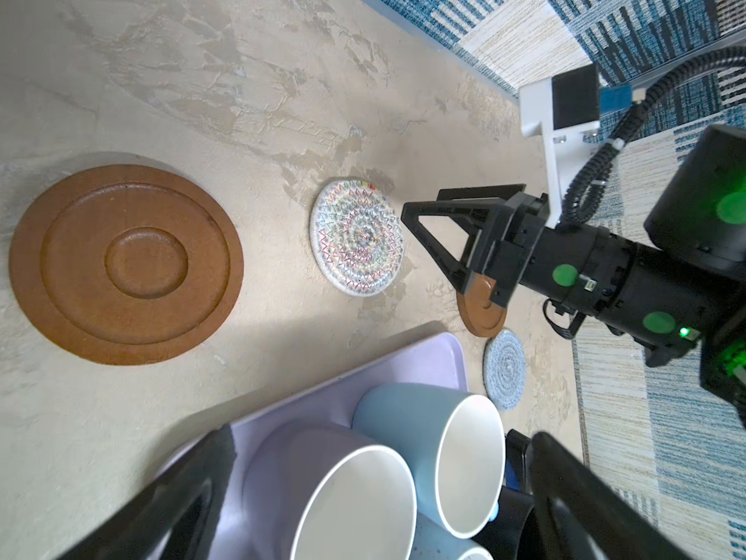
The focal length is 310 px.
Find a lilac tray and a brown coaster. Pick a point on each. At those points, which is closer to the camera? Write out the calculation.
Lilac tray: pixel (430, 362), depth ~ 34.5 cm
Brown coaster: pixel (125, 253), depth ~ 18.3 cm
Compare the depths: 18.3 < 34.5
Answer: brown coaster
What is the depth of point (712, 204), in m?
0.163
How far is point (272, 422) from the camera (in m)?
0.231
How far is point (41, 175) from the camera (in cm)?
16.7
